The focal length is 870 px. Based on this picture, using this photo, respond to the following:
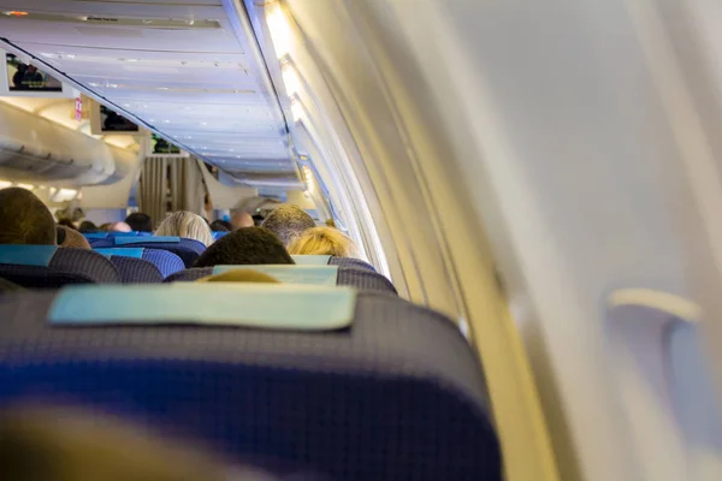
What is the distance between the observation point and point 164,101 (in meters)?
7.96

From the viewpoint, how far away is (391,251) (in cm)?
538

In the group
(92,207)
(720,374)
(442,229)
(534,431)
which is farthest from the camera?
(92,207)

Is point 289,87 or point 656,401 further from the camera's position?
point 289,87

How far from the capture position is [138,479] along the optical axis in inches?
39.8

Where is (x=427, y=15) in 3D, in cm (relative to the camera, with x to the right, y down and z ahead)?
(15, -50, 191)

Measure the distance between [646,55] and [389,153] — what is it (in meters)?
2.14

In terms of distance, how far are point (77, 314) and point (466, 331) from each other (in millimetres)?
1694

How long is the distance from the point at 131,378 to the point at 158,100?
7.15 m

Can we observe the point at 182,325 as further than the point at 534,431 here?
No

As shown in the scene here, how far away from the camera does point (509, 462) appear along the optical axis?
2082 mm

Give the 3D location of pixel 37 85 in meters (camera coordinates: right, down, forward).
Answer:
(-3.49, -1.67, 9.35)

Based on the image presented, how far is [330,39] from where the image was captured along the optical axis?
11.0ft

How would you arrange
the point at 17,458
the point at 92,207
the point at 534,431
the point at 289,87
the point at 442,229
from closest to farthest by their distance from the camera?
1. the point at 17,458
2. the point at 534,431
3. the point at 442,229
4. the point at 289,87
5. the point at 92,207

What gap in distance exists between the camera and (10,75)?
9445 millimetres

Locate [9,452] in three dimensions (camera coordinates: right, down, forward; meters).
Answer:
(-0.42, 0.25, 1.04)

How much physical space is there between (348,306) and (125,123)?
37.9 ft

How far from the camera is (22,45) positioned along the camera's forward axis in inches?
212

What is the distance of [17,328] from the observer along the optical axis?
112cm

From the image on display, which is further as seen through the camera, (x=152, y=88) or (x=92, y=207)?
(x=92, y=207)

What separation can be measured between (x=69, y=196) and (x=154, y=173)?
15.2ft

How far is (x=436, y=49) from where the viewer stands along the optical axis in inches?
76.0

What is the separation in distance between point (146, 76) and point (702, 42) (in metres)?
5.91
